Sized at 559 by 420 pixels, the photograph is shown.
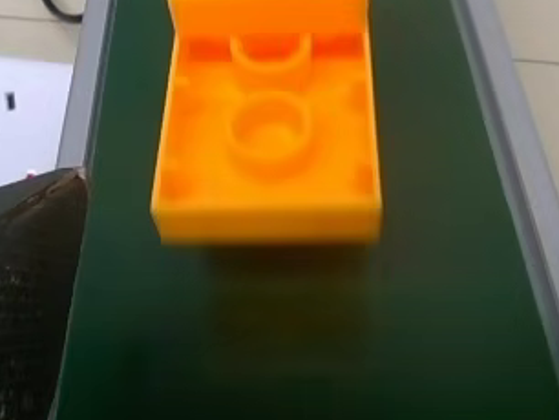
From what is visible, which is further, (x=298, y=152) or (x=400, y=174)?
(x=400, y=174)

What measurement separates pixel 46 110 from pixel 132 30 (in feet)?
0.184

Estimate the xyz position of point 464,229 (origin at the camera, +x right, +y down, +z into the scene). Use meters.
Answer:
(0.034, 0.003, 0.136)

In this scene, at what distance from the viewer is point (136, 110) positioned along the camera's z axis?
15.8 centimetres

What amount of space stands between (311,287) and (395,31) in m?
0.069

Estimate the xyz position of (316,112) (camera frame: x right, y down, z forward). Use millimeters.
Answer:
(6, -16, 117)

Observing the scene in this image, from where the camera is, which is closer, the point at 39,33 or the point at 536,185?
the point at 536,185

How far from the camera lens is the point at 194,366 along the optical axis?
0.124m

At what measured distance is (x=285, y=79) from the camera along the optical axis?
0.388ft

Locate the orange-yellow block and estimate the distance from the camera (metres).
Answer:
[269,73], 0.118 metres

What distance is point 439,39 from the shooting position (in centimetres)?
16.3

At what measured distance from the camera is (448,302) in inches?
5.05

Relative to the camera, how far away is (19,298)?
0.075 meters

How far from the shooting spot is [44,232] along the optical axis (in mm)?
84

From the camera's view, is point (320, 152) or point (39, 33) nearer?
point (320, 152)

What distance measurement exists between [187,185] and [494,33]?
0.287 feet

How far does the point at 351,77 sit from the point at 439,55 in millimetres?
49

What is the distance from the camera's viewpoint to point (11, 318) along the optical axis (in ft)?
0.241
